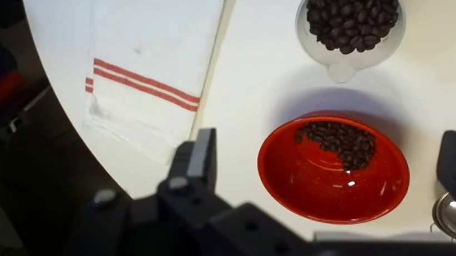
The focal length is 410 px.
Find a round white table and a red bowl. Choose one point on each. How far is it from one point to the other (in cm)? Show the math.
Round white table: pixel (249, 82), depth ≈ 47.8 cm
Red bowl: pixel (315, 194), depth ≈ 51.8 cm
Offset across the image ≈ 16.4 cm
Depth offset = 51.8 − 47.8 = 4.0 cm
Total distance = √(offset across the image² + depth offset²) = √(16.4² + 4.0²) = 16.9 cm
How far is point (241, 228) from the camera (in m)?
0.090
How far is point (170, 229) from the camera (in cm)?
11.2
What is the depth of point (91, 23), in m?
0.475
